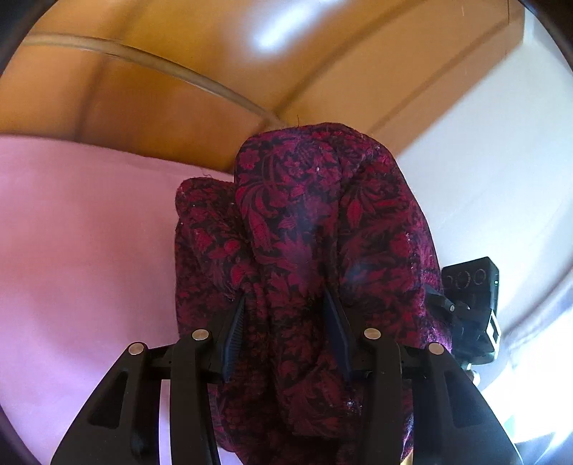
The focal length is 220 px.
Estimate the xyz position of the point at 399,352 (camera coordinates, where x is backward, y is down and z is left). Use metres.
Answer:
(-0.061, 0.040, -0.039)

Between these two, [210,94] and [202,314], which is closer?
[202,314]

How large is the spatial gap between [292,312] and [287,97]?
462mm

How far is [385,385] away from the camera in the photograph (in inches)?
1.90

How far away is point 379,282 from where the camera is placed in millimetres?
103

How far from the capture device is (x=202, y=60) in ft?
0.860

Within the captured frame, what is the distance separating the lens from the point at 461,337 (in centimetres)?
16.4

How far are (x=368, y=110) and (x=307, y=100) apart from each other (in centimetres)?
24.0

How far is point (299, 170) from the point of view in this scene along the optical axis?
116 mm

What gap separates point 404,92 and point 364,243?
0.739 m

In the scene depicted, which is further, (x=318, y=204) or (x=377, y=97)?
(x=377, y=97)

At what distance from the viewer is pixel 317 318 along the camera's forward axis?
0.107 meters

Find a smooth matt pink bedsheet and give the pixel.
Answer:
[82,229]

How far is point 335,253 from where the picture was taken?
11.4 centimetres

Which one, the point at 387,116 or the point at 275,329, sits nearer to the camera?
the point at 275,329

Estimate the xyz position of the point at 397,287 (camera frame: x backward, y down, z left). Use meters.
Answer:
(-0.098, 0.026, -0.056)

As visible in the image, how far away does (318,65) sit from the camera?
1.206 feet

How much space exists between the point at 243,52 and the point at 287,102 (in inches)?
6.66
